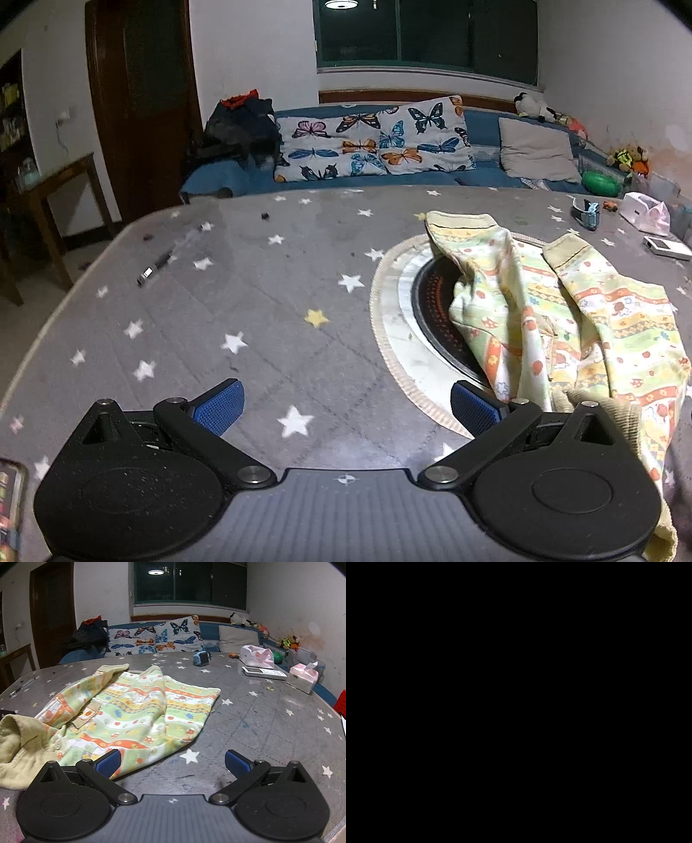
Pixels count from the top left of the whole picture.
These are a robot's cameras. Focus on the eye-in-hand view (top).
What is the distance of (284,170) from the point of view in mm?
1599

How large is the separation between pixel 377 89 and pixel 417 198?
6.489 feet

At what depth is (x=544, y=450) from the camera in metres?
0.060

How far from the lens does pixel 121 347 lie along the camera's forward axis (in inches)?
10.26

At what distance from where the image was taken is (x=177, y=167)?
6.314ft

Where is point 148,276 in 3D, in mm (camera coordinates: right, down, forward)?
(-258, -36, 355)

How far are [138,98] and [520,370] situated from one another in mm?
2617

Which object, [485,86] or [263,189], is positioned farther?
[485,86]

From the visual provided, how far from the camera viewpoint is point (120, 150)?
1756 millimetres

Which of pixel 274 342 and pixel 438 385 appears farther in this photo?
pixel 274 342

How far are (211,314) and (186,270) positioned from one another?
0.109 m

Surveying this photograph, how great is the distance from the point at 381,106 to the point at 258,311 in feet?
6.053

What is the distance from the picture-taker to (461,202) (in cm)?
49.4

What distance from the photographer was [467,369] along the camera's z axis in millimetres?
235

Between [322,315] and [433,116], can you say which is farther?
[433,116]

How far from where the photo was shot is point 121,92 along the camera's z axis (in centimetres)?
150.1

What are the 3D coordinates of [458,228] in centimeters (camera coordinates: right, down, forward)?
(14.5, -10.0, 40.0)
